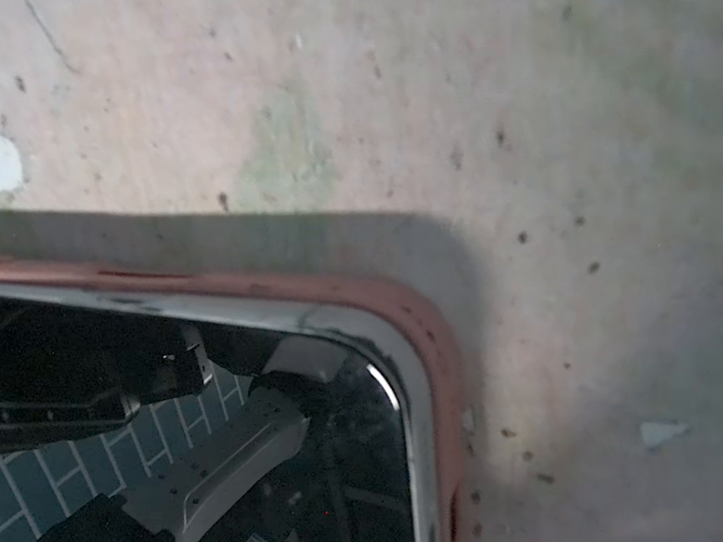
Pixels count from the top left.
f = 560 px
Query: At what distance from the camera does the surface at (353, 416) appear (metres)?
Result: 0.086 metres
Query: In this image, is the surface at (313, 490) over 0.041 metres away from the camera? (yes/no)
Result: Yes
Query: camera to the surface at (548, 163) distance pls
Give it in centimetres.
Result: 7.4 centimetres
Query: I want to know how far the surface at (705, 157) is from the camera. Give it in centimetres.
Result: 6.6 centimetres
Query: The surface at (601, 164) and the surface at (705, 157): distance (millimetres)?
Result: 12 millimetres
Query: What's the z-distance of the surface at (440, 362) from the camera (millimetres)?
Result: 84 millimetres
